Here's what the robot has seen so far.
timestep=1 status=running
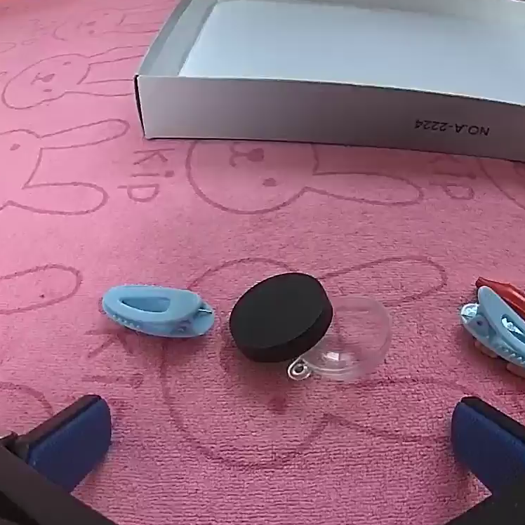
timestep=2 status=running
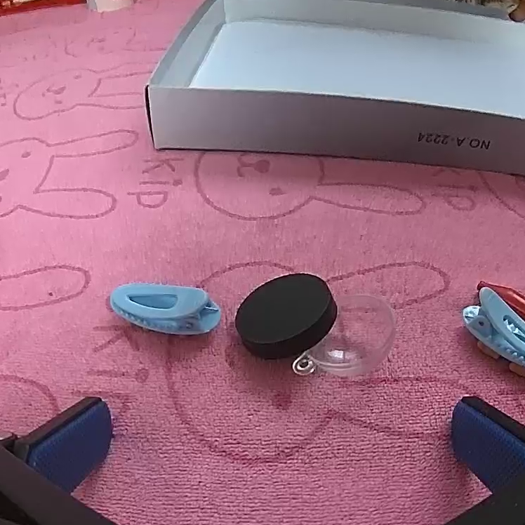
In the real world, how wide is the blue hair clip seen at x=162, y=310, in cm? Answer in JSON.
{"estimate_cm": 1.7}

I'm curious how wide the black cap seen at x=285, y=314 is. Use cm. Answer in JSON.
{"estimate_cm": 3.3}

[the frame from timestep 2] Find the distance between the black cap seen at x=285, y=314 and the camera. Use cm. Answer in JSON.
{"estimate_cm": 16.9}

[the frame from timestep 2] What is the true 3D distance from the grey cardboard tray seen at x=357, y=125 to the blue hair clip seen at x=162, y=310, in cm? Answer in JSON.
{"estimate_cm": 13.3}

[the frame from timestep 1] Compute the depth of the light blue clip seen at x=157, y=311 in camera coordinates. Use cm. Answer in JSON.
{"estimate_cm": 16.9}

